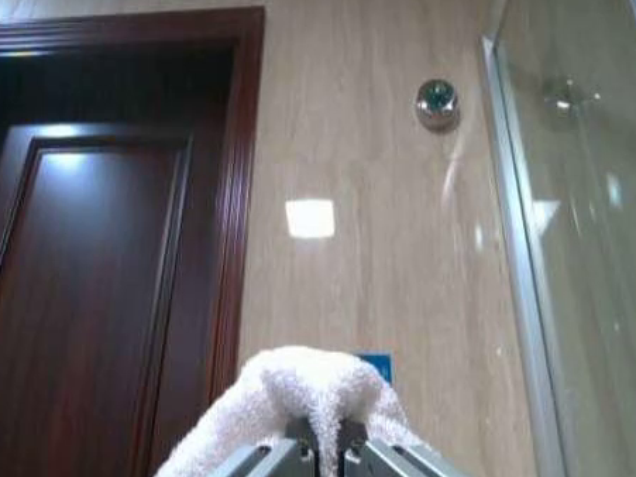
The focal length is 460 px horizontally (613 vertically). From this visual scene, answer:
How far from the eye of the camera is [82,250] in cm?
102.9

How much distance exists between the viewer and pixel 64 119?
1.189 m

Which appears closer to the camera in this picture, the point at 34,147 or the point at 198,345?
the point at 198,345

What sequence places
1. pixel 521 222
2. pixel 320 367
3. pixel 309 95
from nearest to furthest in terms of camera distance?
pixel 320 367
pixel 521 222
pixel 309 95

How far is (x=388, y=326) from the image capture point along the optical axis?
32.11 inches

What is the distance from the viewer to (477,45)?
1072mm

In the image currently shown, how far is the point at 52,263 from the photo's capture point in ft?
3.343

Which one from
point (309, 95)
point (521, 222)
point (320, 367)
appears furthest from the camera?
point (309, 95)

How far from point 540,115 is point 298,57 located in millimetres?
533

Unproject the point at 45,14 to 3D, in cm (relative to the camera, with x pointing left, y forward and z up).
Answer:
(72.9, 122.6, 44.7)

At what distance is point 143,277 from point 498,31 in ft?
2.798

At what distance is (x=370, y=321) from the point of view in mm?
823

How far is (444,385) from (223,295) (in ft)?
1.343

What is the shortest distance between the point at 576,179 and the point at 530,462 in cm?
33.0

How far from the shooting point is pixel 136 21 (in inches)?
45.09

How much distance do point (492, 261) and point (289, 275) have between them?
1.230ft

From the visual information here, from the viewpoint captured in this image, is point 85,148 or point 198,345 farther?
point 85,148

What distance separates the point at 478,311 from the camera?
32.24 inches

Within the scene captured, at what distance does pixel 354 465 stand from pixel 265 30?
1.080m

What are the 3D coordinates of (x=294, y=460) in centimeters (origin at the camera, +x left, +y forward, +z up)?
(0.8, 15.0, -5.6)

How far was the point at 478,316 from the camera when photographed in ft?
2.671

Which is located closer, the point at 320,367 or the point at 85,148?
the point at 320,367

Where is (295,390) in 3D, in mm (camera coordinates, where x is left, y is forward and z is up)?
(11, 206, -52)
